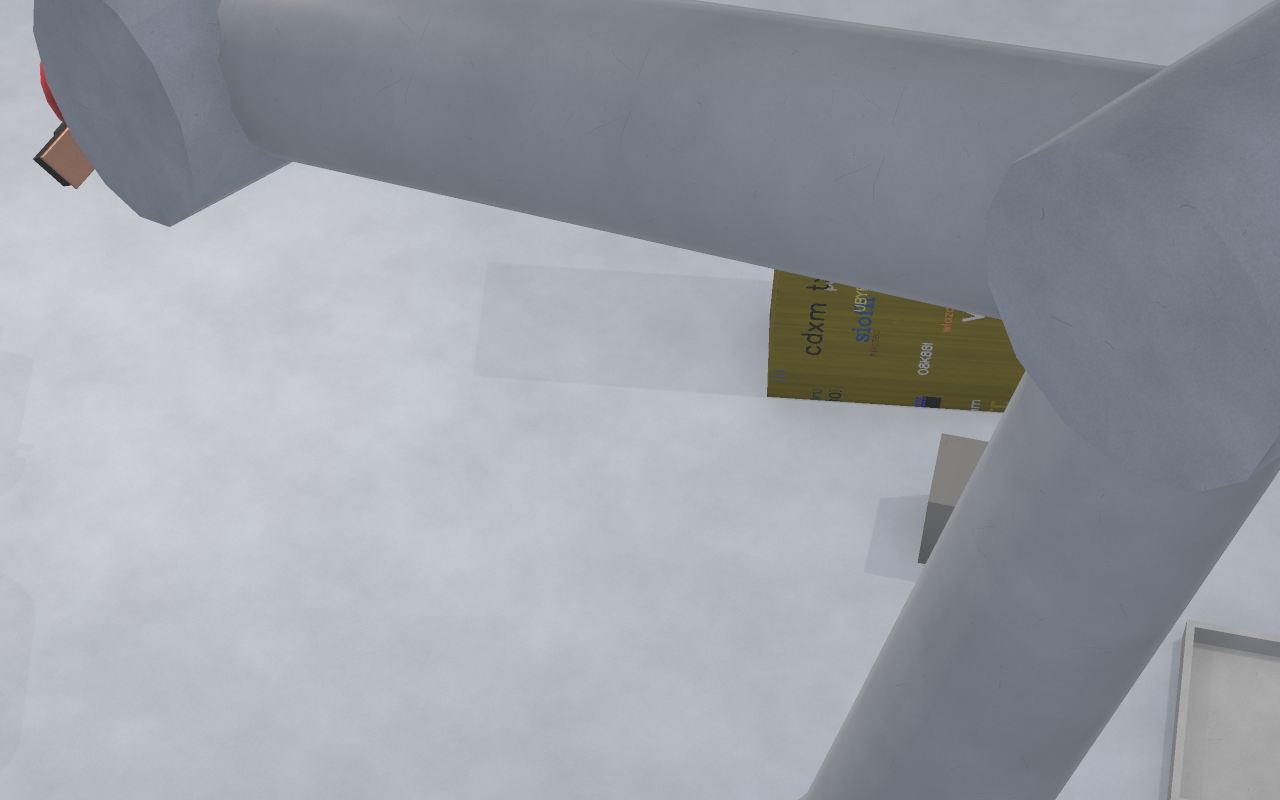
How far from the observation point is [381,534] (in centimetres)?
148.4

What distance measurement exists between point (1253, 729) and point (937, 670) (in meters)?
0.49

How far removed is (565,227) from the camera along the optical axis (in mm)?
1645

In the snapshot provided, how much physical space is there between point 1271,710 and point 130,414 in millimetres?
610

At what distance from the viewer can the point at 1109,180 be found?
0.76 metres

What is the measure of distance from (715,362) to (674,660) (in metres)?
0.21

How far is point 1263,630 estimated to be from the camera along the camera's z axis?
4.802 ft

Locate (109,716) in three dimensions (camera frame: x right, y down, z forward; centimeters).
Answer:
(-25.7, 15.3, 139.9)

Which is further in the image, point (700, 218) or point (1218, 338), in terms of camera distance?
point (700, 218)

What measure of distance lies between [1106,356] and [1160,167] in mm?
69

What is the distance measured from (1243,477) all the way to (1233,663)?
694 mm

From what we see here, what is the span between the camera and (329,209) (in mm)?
1647

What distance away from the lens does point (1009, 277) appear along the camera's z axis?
0.81 m

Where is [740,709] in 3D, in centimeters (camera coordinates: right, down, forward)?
(4.9, 15.2, 141.7)

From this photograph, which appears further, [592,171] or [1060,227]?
[592,171]

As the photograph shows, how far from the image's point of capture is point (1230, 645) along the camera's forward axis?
1.45 meters

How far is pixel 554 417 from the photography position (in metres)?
1.54

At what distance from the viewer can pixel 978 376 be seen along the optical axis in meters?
1.54

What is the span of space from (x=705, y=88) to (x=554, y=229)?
744mm

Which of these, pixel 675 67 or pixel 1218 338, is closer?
pixel 1218 338

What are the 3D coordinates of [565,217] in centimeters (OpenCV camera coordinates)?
(-2.5, -6.2, 98.4)
